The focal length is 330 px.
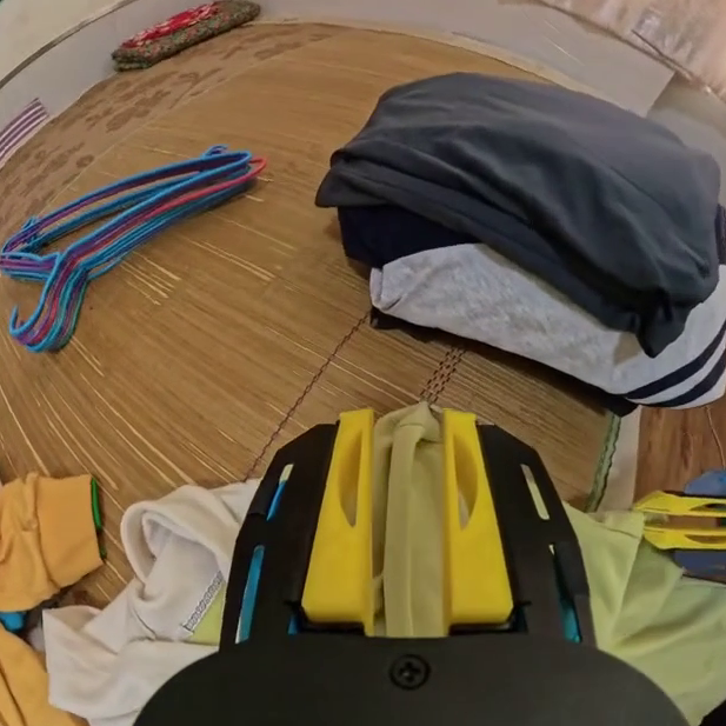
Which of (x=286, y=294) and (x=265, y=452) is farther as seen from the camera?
(x=286, y=294)

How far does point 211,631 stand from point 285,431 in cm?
18.0

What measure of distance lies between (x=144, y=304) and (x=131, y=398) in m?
0.12

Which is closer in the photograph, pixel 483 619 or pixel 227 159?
pixel 483 619

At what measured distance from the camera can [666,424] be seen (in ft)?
2.79

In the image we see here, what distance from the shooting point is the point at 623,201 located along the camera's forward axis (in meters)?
0.17

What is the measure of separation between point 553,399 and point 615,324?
12.7 cm

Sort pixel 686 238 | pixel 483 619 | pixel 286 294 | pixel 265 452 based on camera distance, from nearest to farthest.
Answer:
pixel 483 619, pixel 686 238, pixel 265 452, pixel 286 294

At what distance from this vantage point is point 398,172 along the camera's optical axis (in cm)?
26.5

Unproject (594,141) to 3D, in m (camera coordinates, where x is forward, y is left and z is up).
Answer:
(0.201, -0.180, 0.197)

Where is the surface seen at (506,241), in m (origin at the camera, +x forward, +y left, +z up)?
(0.225, -0.103, 0.094)

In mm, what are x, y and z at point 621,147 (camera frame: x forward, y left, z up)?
(196, -207, 199)

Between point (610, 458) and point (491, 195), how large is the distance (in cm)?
28.8

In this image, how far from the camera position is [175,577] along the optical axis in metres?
0.19

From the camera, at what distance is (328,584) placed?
61mm

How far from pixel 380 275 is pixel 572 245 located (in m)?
0.17

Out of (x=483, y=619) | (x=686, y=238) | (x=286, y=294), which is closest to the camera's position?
(x=483, y=619)

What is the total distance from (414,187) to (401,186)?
0.01 metres

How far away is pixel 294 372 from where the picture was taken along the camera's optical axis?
323 millimetres

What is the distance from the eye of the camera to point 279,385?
317 millimetres

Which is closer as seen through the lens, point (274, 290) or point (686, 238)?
point (686, 238)

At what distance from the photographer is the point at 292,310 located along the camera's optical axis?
0.36m

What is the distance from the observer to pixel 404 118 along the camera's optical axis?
29.0cm
